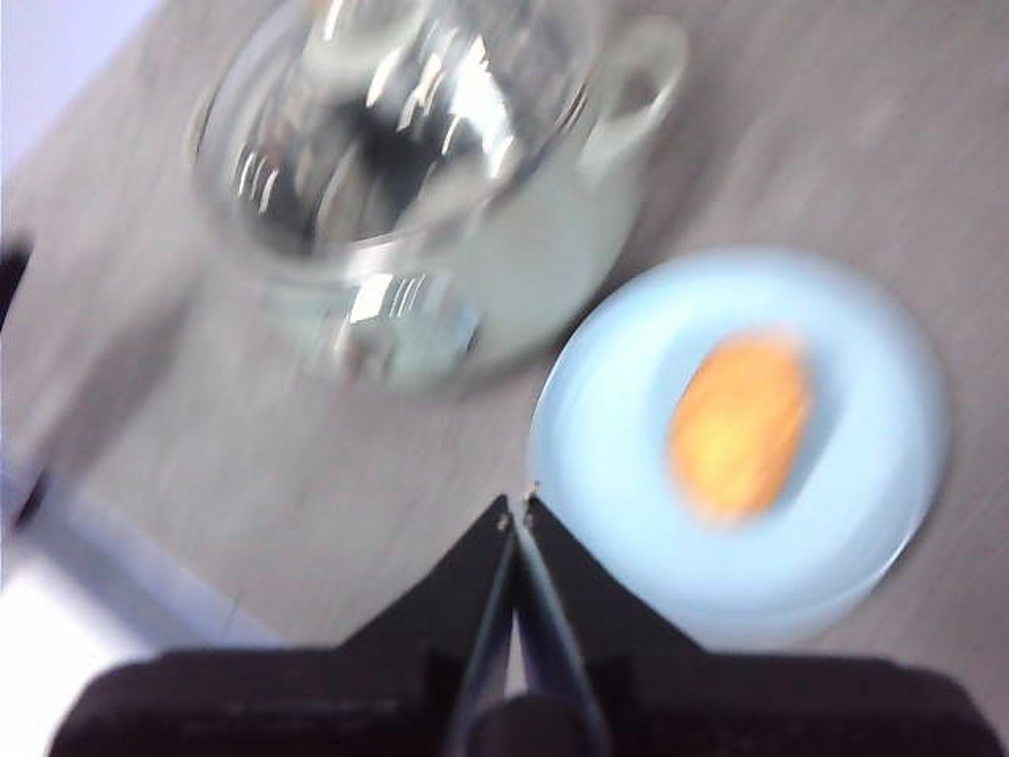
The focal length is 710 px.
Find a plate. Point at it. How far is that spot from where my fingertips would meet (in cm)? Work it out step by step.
Where the fingertips would meet: pixel (516, 513), depth: about 13.4 cm
Plate: pixel (599, 396), depth: about 41.8 cm
Forward = object depth - fingertip depth = 41.8 - 13.4 = 28.4 cm
Right of the fingertips: about 4.9 cm
Down from the fingertips: about -1.4 cm
Total distance = sqrt(forward^2 + right^2 + down^2) = sqrt(28.4^2 + 4.9^2 + (-1.4)^2) = 28.9 cm
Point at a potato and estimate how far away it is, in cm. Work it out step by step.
Pixel: (741, 417)
Opposite edges: (676, 408), (798, 444)
Span in pixels = sqrt((798 - 676)^2 + (444 - 408)^2) = 127 px
Actual span: about 5.9 cm
Depth = focal length * actual span / span in pixels = 710 * 5.9 / 127 = 33.0 cm
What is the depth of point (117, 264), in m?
0.62
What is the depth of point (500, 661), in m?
0.11
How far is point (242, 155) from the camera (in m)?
0.43
